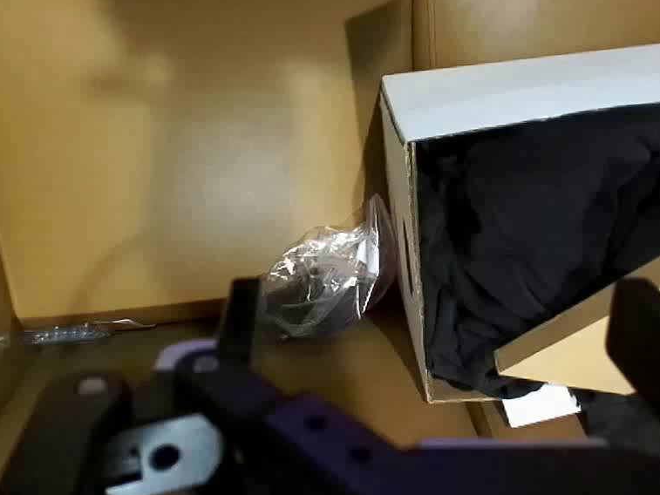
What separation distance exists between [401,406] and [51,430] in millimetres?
684

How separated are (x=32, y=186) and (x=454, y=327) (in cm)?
56.3

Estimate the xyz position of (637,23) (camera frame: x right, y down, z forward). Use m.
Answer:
(0.398, -0.291, 0.831)

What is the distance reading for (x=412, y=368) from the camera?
803mm

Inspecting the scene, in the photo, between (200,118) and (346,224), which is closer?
(200,118)

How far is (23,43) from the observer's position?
76.2cm

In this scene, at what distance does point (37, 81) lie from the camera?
2.554ft

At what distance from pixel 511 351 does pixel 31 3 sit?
26.27 inches

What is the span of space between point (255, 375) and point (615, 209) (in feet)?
1.747

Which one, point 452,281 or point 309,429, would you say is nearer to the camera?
point 309,429

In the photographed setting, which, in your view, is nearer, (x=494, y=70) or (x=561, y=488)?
(x=561, y=488)

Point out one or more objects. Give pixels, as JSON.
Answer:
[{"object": "clear plastic bag", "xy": [322, 276]}]

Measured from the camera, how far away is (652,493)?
0.087m

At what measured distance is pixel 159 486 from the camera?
115 mm

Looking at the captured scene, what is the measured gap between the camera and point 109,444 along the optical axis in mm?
94

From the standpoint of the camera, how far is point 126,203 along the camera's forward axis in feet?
2.758

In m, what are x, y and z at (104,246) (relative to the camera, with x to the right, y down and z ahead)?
(-0.305, -0.002, 0.861)

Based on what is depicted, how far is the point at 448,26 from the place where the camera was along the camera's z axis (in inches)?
32.38
